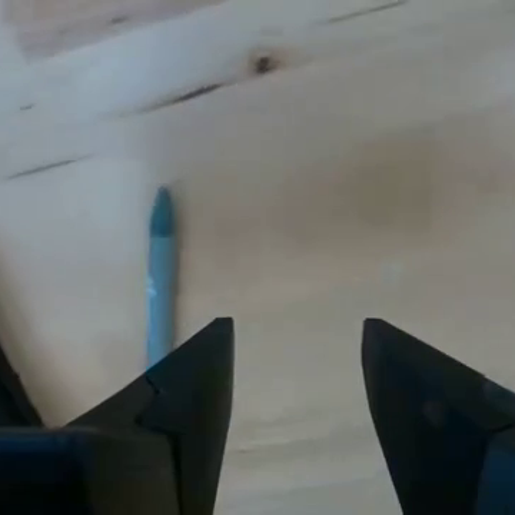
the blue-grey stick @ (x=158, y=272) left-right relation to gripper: Left
